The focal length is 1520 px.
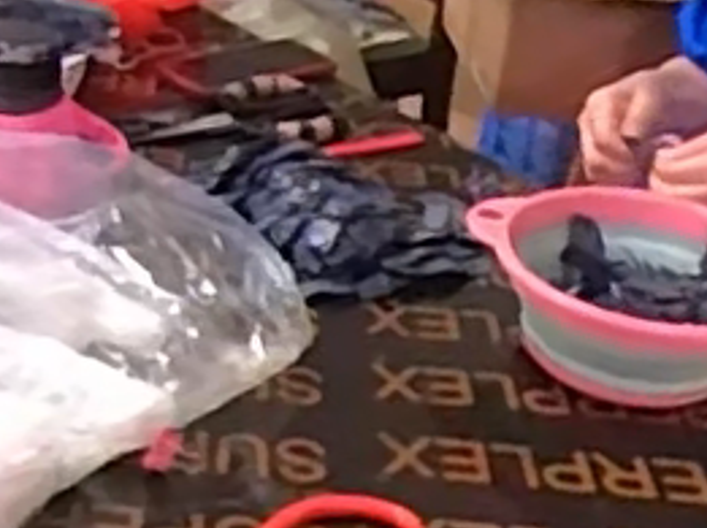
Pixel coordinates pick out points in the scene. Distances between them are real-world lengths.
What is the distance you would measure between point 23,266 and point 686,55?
2.448 ft

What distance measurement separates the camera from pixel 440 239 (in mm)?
1130

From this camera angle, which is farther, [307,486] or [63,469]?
[307,486]

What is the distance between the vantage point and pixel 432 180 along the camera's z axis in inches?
48.67

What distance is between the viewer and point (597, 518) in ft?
2.862

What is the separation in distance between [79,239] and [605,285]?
33.1 centimetres

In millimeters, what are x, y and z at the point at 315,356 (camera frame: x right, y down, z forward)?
(-24, 59, 967)

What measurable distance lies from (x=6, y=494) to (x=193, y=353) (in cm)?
19.1

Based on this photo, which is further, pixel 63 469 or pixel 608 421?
pixel 608 421

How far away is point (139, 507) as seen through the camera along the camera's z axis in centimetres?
81.8

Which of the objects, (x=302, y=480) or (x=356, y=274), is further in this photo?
(x=356, y=274)

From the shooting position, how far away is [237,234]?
3.199 ft

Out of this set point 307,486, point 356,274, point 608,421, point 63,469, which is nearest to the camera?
point 63,469

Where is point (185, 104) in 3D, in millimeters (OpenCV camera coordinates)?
(-145, -138, 1305)

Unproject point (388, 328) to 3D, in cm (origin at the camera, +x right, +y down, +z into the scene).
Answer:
(2.3, 4.4, 103.0)

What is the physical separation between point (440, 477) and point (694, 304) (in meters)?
0.206

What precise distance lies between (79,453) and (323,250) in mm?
324

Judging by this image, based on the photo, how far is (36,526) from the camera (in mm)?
786

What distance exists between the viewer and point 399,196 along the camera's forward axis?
1178 mm

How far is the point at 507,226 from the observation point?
3.302 feet

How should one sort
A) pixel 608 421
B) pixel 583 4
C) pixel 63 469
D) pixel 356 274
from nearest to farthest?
pixel 63 469
pixel 608 421
pixel 356 274
pixel 583 4

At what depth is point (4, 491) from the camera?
744 millimetres

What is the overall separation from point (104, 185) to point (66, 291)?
0.083 meters
